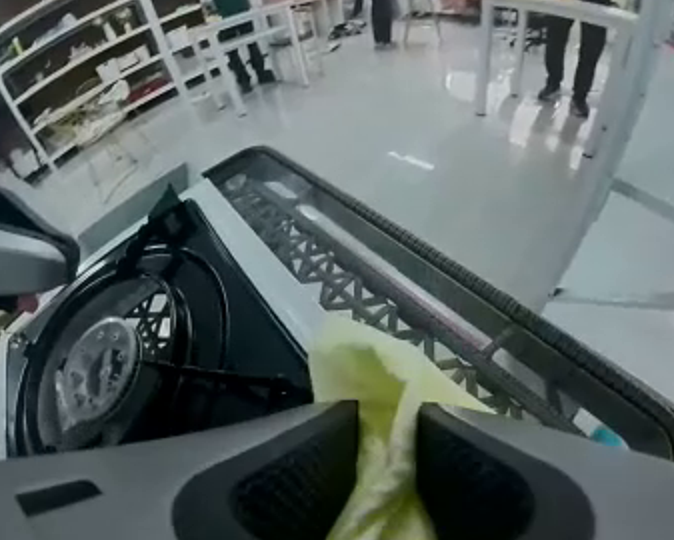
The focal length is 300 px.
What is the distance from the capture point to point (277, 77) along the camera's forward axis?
2939 mm

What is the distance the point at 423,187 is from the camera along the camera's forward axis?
1.353 meters

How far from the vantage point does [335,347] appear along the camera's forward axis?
124 millimetres

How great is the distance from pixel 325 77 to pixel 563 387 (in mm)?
3223

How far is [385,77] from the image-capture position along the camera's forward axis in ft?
7.879

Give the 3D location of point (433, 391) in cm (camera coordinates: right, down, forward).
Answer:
(3.5, 4.6, 10.6)

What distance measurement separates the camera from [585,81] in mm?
1377

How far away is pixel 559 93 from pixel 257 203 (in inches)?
100.11

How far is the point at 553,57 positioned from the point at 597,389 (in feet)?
8.125

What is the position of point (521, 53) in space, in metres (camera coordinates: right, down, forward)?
(1.221, -1.520, 1.552)

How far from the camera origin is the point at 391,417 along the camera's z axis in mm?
104

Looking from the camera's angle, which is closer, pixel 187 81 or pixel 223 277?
pixel 223 277

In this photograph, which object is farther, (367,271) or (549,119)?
(549,119)

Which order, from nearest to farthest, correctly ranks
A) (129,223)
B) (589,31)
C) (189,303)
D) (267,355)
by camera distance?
(267,355) → (189,303) → (129,223) → (589,31)

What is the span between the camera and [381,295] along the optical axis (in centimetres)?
25.9

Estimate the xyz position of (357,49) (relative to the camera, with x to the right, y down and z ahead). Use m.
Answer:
(0.164, -2.730, 3.222)

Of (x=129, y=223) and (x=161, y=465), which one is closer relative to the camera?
(x=161, y=465)

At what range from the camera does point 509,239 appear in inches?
41.24

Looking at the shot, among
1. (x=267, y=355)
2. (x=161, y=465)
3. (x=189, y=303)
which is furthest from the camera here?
(x=189, y=303)

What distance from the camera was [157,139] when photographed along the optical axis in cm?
261.7

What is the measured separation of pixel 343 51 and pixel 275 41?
1.026 meters

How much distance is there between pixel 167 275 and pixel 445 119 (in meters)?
1.987

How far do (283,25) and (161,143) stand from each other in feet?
5.058
